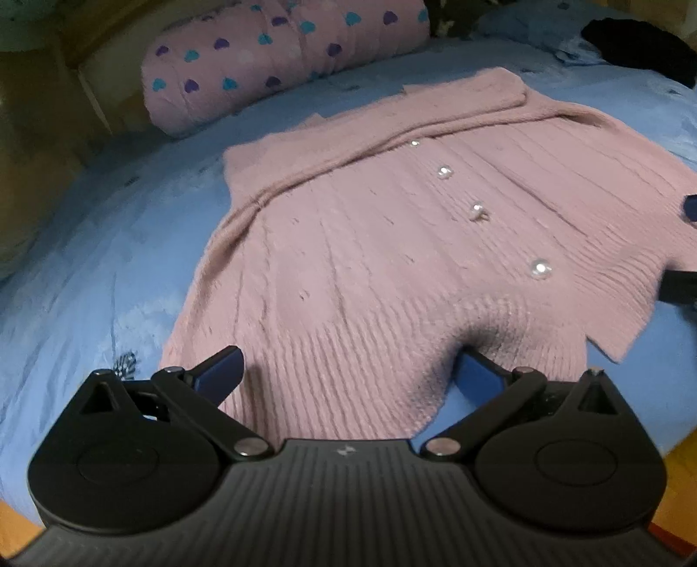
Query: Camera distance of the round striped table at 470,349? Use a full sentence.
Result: I don't see the round striped table anywhere in the frame.
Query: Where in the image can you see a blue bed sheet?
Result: 109,244
